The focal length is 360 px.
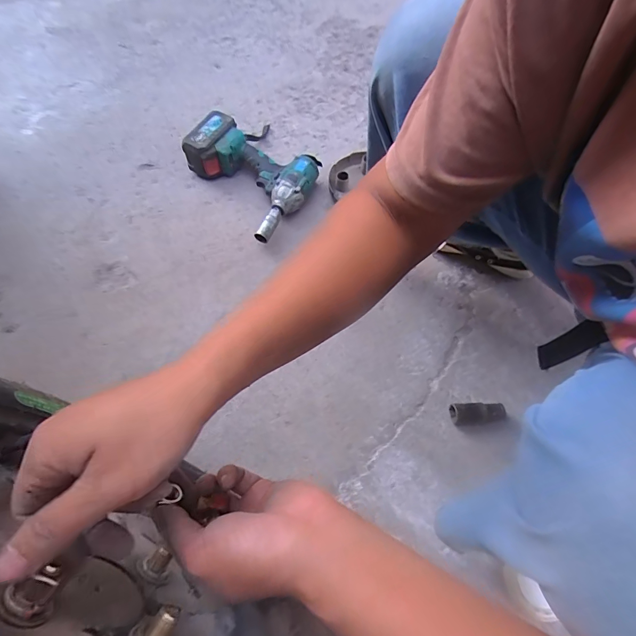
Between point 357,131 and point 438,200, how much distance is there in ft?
2.055

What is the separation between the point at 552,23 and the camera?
16.9cm

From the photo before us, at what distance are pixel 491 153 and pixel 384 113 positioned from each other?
0.176m

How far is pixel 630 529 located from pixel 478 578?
424 millimetres

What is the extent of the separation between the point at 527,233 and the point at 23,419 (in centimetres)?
53.8

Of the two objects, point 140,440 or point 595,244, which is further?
point 595,244

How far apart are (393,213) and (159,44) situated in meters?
0.981

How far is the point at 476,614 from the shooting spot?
200 mm

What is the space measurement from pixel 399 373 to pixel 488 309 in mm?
204

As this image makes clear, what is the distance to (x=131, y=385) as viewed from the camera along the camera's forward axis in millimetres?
211

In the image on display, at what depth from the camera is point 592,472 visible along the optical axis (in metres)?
0.159

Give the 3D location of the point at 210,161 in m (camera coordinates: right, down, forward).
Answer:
(-0.203, -0.296, 0.687)

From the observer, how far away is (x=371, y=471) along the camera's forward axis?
52.1 cm

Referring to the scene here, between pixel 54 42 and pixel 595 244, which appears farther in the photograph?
pixel 54 42

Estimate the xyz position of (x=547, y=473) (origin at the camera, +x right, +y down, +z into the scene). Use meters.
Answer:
(0.115, 0.078, 0.182)

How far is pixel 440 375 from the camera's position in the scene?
585mm

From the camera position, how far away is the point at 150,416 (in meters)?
0.193

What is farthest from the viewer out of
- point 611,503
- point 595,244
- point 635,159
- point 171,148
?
point 171,148

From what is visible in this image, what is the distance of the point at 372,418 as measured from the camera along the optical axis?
55.3 cm

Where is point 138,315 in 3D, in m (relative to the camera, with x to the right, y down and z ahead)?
(-0.301, -0.004, 0.609)

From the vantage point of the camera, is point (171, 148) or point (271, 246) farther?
point (171, 148)

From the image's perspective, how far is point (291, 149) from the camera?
2.588 feet

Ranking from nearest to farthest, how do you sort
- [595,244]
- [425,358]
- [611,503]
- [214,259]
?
[611,503] → [595,244] → [425,358] → [214,259]
